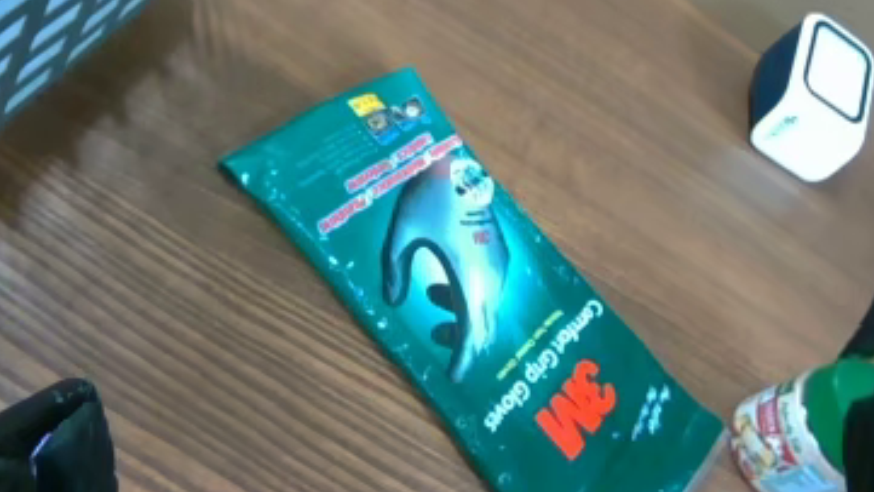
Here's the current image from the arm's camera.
in the photo, which way should the gripper shift sideways to get in line with the pack?
Answer:
Right
Which vertical direction in the image should the gripper move in to avoid contact with the pack?
Answer:
Up
